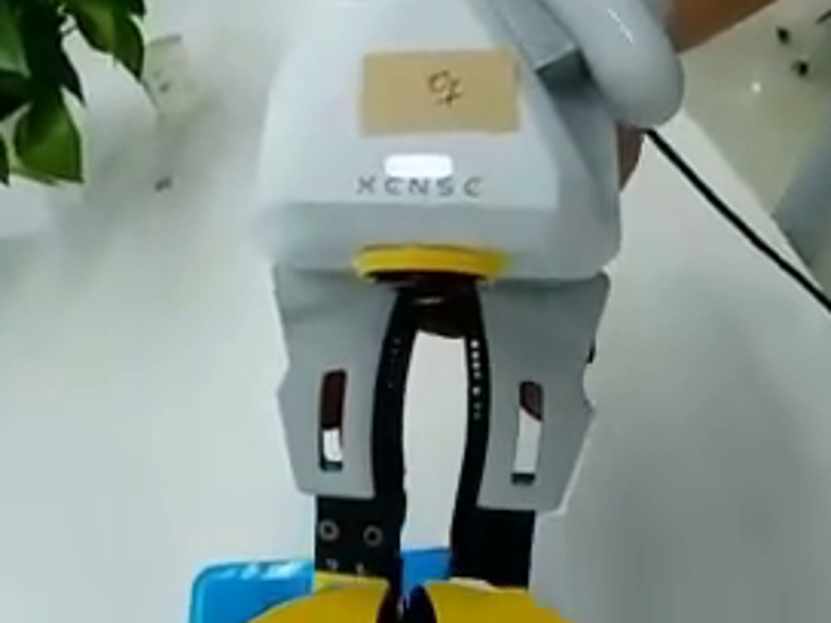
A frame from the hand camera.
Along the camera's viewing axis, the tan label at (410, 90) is 100 mm out.
